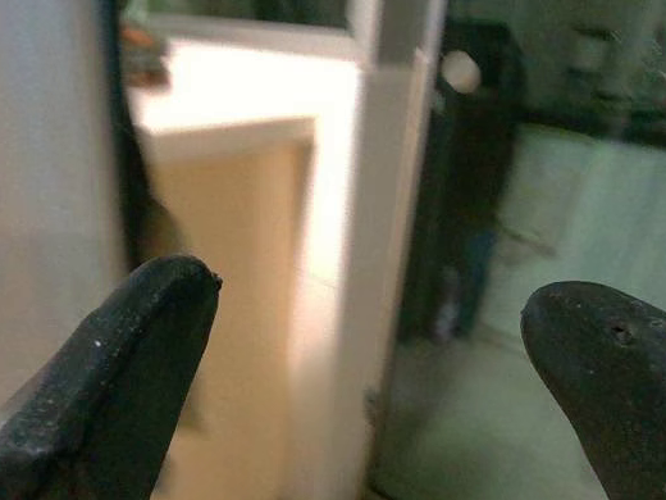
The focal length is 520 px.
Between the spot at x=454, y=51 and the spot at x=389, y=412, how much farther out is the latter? 0.261 m
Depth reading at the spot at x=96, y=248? 0.224 m
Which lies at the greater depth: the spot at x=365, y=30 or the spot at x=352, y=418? the spot at x=352, y=418
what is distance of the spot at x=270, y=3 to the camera 0.771 m
